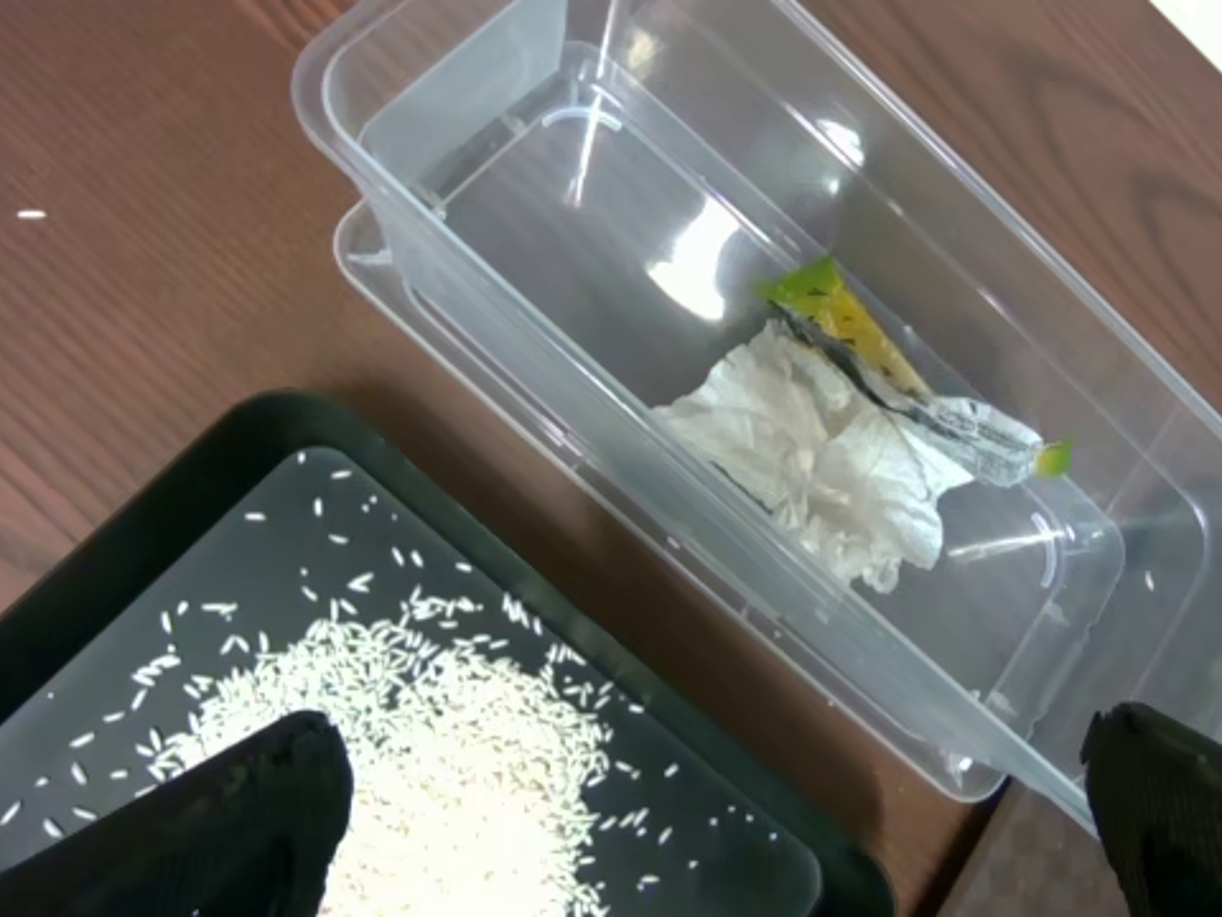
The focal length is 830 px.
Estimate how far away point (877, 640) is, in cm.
24.1
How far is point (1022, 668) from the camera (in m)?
0.34
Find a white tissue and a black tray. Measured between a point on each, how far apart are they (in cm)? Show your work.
White tissue: at (821, 454), depth ≈ 29.6 cm
Black tray: at (752, 852), depth ≈ 30.1 cm
Offset across the image ≈ 14.7 cm
Depth offset = 30.1 − 29.6 = 0.5 cm
Straight-line distance = √(offset across the image² + depth offset²) = √(14.7² + 0.5²) = 14.7 cm
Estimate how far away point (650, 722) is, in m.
0.30
